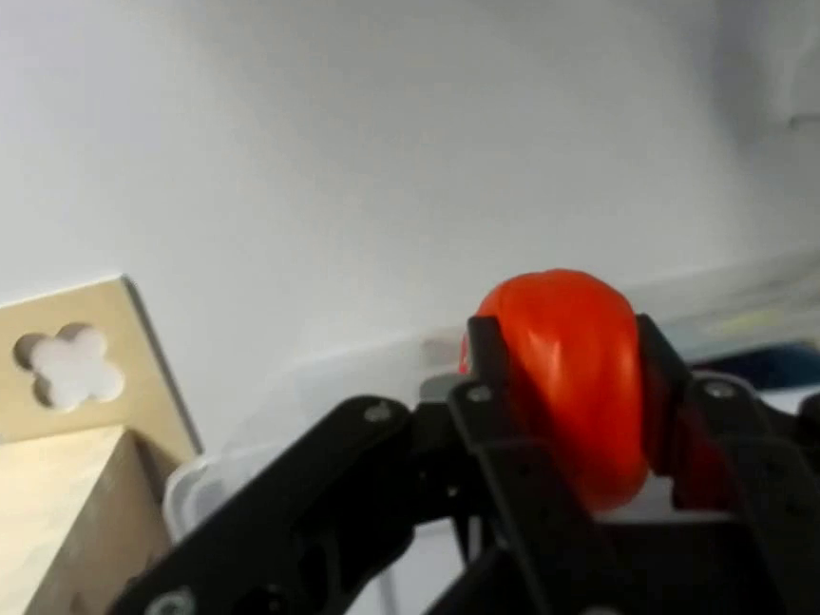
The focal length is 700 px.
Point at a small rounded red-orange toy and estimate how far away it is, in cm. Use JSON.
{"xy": [577, 377], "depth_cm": 14.3}
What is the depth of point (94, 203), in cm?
28.4
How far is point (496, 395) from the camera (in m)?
0.13
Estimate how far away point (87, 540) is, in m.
0.26
